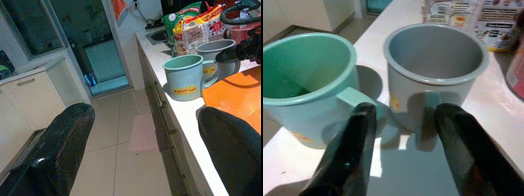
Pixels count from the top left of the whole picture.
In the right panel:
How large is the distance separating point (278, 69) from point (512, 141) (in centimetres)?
22.7

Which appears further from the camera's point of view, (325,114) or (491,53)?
(491,53)

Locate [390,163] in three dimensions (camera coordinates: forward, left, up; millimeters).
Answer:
(147, 4, -60)

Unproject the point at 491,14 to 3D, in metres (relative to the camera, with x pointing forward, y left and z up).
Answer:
(0.211, -0.123, 0.105)

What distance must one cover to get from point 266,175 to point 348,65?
0.123 meters

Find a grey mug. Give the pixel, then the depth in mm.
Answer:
[434,70], 186 mm

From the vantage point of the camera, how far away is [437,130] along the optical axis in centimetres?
10.3

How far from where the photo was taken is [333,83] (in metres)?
0.106

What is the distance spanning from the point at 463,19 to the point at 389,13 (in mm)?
179

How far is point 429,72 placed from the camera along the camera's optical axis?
0.191 m

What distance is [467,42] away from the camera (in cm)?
14.5

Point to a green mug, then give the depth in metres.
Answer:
(308, 81), 0.174 metres

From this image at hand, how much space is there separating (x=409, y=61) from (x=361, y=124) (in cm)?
11.4

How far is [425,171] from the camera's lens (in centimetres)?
13.9

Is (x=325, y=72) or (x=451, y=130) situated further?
(x=325, y=72)

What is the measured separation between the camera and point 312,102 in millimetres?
102

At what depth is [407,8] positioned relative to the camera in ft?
1.187

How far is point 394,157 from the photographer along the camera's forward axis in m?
0.151

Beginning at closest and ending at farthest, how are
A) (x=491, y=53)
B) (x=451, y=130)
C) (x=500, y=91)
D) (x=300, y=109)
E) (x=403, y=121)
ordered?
(x=451, y=130) → (x=300, y=109) → (x=403, y=121) → (x=500, y=91) → (x=491, y=53)
